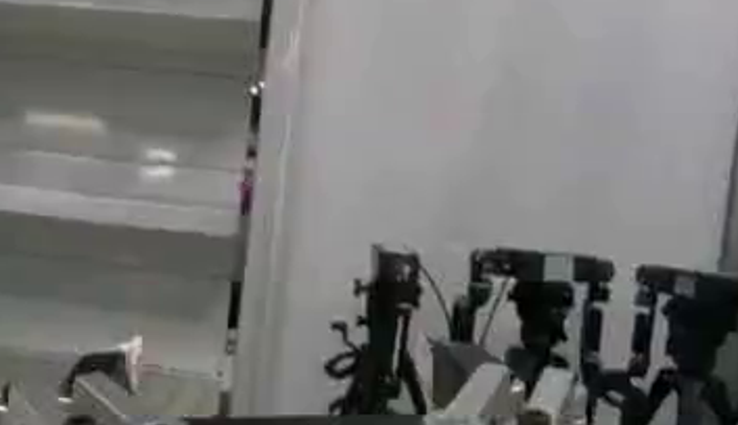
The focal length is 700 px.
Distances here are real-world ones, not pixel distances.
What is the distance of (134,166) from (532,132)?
2.996 ft

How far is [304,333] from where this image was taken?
5.186ft

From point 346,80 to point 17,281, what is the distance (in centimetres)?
86.4

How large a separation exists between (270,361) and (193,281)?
0.928ft

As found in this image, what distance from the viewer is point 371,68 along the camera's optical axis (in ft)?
5.38

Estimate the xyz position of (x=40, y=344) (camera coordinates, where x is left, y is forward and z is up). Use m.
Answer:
(0.700, 1.391, -0.282)

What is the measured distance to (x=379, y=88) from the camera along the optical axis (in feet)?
5.39

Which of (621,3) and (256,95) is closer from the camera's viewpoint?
(256,95)

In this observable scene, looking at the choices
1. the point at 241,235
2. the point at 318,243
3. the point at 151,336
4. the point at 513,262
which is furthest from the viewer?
the point at 318,243

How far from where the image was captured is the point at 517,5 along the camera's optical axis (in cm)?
167.8

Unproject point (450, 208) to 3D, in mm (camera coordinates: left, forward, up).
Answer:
(-181, 1657, 10)

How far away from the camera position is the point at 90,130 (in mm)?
1431

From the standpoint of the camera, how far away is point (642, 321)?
143.9 centimetres

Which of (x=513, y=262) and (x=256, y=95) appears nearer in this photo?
(x=256, y=95)

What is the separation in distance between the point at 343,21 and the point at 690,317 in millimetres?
946

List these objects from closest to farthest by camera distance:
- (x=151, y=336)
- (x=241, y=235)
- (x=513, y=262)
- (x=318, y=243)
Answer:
(x=241, y=235)
(x=513, y=262)
(x=151, y=336)
(x=318, y=243)

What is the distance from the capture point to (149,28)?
1.21m

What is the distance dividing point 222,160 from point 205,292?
0.919 feet

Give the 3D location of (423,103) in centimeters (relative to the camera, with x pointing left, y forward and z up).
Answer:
(-11.9, 165.3, 25.4)

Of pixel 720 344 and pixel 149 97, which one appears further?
pixel 149 97

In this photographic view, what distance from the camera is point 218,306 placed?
4.635ft

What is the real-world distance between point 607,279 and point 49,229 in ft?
3.65

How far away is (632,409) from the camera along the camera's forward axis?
1379 millimetres
